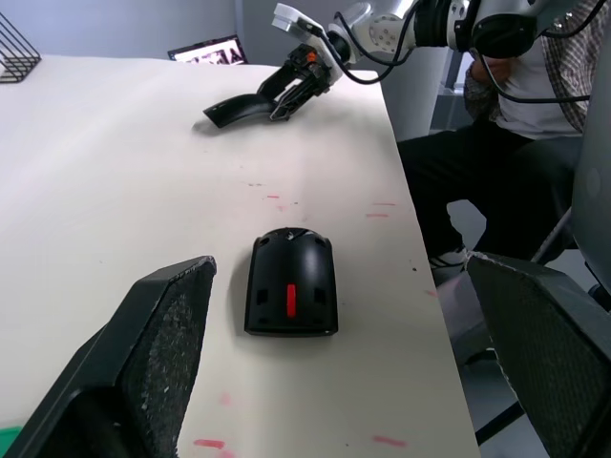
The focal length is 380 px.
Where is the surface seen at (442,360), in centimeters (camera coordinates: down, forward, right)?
(7.7, 22.0, 8.1)

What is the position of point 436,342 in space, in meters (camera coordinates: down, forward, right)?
(0.070, 0.231, 0.081)

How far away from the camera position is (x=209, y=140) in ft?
1.49

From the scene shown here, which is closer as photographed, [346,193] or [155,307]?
[155,307]

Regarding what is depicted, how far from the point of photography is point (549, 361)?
70 millimetres

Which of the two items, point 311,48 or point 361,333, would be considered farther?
point 311,48

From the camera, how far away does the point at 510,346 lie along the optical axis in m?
0.08

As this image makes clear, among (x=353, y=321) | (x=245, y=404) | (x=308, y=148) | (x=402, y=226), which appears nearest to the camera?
(x=245, y=404)

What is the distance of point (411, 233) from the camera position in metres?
0.32

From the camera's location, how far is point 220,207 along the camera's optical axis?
343 mm

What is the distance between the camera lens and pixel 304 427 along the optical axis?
0.19 metres

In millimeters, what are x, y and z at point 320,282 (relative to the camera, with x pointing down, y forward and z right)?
(34, 237, 9)

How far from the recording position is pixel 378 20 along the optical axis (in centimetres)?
45.2

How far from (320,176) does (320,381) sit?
0.758 feet

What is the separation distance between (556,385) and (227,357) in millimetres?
184

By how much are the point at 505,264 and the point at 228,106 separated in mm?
427

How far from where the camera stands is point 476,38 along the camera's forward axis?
0.38m

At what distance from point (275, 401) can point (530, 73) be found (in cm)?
94.4

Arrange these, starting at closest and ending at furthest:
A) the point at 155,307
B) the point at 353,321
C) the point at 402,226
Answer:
the point at 155,307 < the point at 353,321 < the point at 402,226

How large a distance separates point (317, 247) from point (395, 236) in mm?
85

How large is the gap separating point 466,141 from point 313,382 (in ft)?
2.82

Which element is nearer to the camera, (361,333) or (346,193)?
(361,333)

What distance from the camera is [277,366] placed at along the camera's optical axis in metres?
0.21
